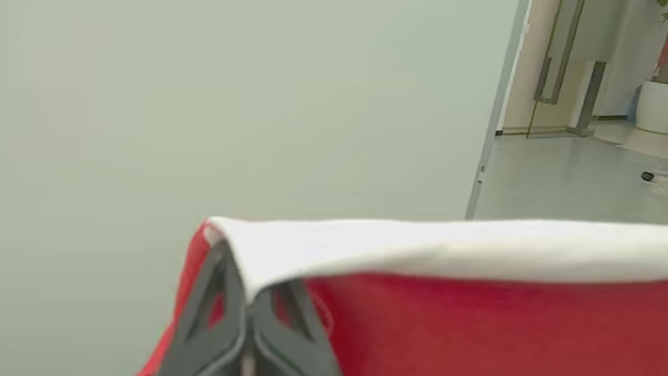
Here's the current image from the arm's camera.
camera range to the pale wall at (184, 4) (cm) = 68.2
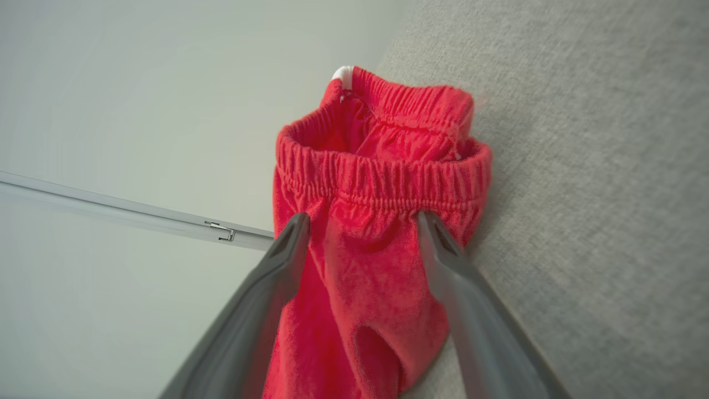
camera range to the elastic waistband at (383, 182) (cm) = 10.0
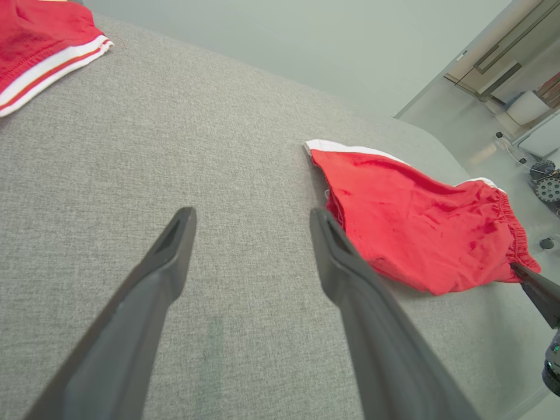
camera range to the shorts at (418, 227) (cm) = 29.0
